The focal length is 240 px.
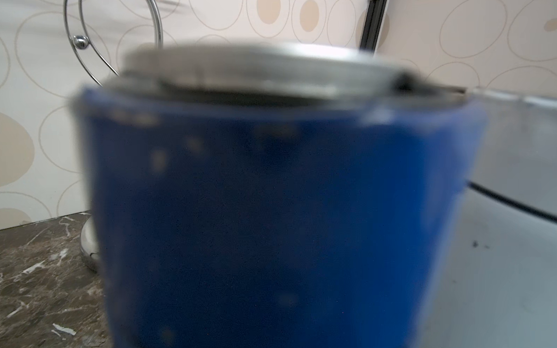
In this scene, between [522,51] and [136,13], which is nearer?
[136,13]

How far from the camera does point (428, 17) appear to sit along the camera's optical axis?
54.8cm

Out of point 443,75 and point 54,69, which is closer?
point 54,69

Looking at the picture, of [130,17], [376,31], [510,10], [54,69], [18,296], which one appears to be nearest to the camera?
[18,296]

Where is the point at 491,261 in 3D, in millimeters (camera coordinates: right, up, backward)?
(70, -27, -86)

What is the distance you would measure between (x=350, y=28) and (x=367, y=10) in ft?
0.218

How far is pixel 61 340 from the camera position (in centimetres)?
19.5

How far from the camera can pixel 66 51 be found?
0.293 metres

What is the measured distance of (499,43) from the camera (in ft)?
1.554

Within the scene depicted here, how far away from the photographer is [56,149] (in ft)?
1.063

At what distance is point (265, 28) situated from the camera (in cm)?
46.4

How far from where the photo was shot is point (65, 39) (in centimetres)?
28.8

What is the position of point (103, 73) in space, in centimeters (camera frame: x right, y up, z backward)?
(-26.7, 14.4, -32.9)

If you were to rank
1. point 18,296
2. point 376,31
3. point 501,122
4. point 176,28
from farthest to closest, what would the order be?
point 376,31 > point 176,28 > point 18,296 > point 501,122

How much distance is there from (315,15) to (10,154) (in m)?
0.594

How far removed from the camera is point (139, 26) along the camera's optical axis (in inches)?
13.18

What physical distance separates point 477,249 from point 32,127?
474mm

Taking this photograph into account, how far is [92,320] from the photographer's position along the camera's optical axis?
0.214m

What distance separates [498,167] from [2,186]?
51.0 cm

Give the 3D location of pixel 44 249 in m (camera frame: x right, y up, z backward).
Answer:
(-0.294, -0.088, -0.272)

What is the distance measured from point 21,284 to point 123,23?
335 millimetres

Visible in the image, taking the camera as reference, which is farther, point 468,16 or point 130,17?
point 468,16

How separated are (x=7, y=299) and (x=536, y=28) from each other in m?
0.826
